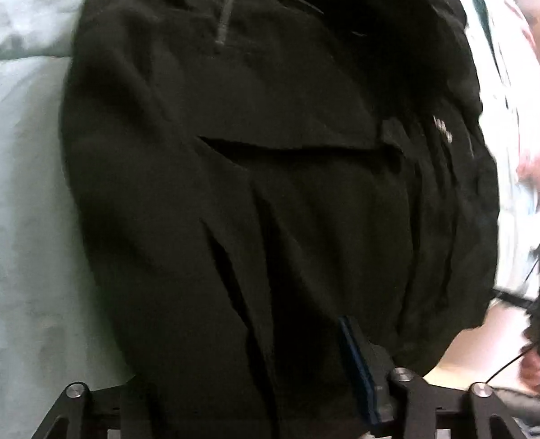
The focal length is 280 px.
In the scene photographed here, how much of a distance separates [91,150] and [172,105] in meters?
0.036

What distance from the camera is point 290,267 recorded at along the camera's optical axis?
12.0 cm

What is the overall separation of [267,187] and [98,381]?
12.2 centimetres

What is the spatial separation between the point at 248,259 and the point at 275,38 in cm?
11.9

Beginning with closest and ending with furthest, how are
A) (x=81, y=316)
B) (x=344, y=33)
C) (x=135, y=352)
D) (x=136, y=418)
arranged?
(x=136, y=418)
(x=135, y=352)
(x=81, y=316)
(x=344, y=33)

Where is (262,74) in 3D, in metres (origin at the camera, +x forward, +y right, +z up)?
(0.128, -0.005, 0.073)

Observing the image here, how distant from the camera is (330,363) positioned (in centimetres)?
12.3

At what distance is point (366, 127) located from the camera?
6.32 inches

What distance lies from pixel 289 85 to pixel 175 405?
5.89 inches

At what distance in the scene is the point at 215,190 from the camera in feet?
0.353

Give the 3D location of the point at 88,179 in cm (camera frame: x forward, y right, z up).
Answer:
(8.0, -6.2, 1.5)

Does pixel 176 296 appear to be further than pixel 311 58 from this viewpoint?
No

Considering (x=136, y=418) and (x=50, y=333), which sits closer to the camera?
(x=136, y=418)

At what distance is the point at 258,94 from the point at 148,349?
117 mm

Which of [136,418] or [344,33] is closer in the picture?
[136,418]

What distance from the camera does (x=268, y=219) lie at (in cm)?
12.0

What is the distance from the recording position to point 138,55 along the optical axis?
0.300ft

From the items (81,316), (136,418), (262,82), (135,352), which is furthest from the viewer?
(262,82)

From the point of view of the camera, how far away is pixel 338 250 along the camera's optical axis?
0.137 meters

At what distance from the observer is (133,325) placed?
0.252ft

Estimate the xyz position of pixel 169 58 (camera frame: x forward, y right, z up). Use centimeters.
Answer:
(10.2, -4.4, 7.1)

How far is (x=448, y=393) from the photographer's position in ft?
0.194

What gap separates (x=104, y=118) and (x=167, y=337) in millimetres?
79
